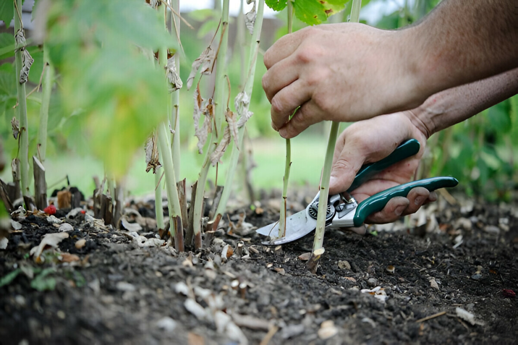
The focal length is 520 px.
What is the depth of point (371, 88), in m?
0.405
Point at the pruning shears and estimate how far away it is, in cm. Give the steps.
Position in the image: (349, 205)
Endpoints: (263, 241), (453, 178)
Apparent size = sqrt((453 - 263)^2 + (241 - 178)^2) = 200 px
Actual size: about 20.4 cm
Depth = focal length * actual size / apparent size = 520 * 20.4 / 200 = 53.0 cm
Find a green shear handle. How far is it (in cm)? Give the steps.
Position in the image: (398, 191)
Endpoints: (354, 214), (453, 178)
Apparent size = sqrt((453 - 354)^2 + (214 - 178)^2) = 105 px
Actual size: about 10.9 cm
Depth = focal length * actual size / apparent size = 520 * 10.9 / 105 = 54.0 cm
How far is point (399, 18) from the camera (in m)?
0.773
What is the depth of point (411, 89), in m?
0.409
